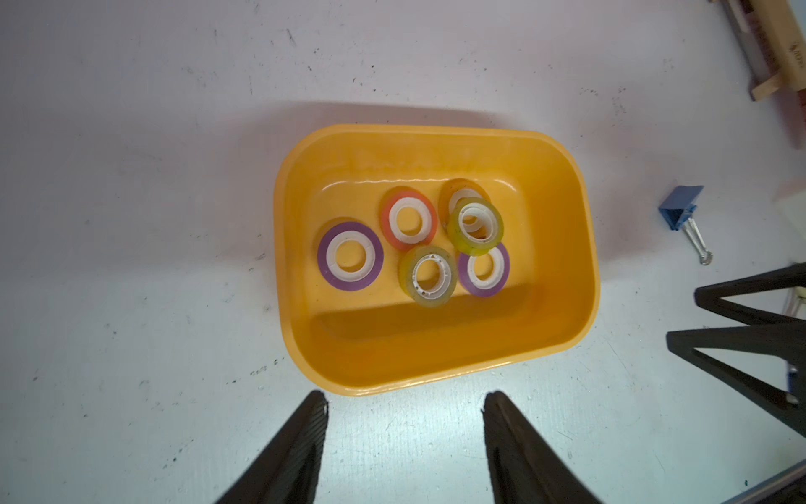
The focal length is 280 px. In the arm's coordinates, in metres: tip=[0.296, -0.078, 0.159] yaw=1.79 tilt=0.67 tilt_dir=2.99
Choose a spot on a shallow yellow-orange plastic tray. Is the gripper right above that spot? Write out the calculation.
Shallow yellow-orange plastic tray: pixel (367, 343)
Where the gripper would land: (356, 339)
Offset right in the image ≈ 0.009 m
Offset up in the image ≈ -0.004 m
Image right, in the arm's axes = (cos(yaw), sin(yaw)) = (cos(1.79), sin(1.79)) = (-0.217, 0.976)
Image up, in the arm's axes = (-sin(yaw), cos(yaw)) = (-0.976, -0.217)
Move = offset right × image right + offset up × image up = 0.009 × (-0.217, 0.976) + (-0.004) × (-0.976, -0.217) = (0.002, 0.010) m
Target = tip + move = (0.296, -0.078) + (0.002, 0.010) = (0.298, -0.068) m
Distance to move = √(0.002² + 0.010²) = 0.010 m
Lined up (within 0.02 m)? 0.010 < 0.02, so yes
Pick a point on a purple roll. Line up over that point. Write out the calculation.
Purple roll: pixel (348, 232)
Where the gripper would land: (356, 339)
Offset right in the image ≈ -0.009 m
Offset up in the image ≈ 0.084 m
Image right, in the arm's axes = (cos(yaw), sin(yaw)) = (cos(1.79), sin(1.79)) = (-0.217, 0.976)
Image up, in the arm's axes = (-sin(yaw), cos(yaw)) = (-0.976, -0.217)
Move = offset right × image right + offset up × image up = -0.009 × (-0.217, 0.976) + 0.084 × (-0.976, -0.217) = (-0.080, -0.027) m
Target = tip + move = (0.296, -0.078) + (-0.080, -0.027) = (0.216, -0.105) m
Distance to move = √((-0.080)² + (-0.027)²) = 0.084 m
Already lined up (within 0.02 m)? 0.084 ≥ 0.02, so no
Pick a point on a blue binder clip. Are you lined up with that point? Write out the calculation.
Blue binder clip: pixel (678, 207)
Where the gripper would land: (356, 339)
Offset right in the image ≈ 0.380 m
Offset up in the image ≈ 0.128 m
Image right, in the arm's axes = (cos(yaw), sin(yaw)) = (cos(1.79), sin(1.79)) = (-0.217, 0.976)
Image up, in the arm's axes = (-sin(yaw), cos(yaw)) = (-0.976, -0.217)
Move = offset right × image right + offset up × image up = 0.380 × (-0.217, 0.976) + 0.128 × (-0.976, -0.217) = (-0.207, 0.343) m
Target = tip + move = (0.296, -0.078) + (-0.207, 0.343) = (0.089, 0.265) m
Distance to move = √((-0.207)² + 0.343²) = 0.401 m
Lined up (within 0.02 m)? 0.401 ≥ 0.02, so no
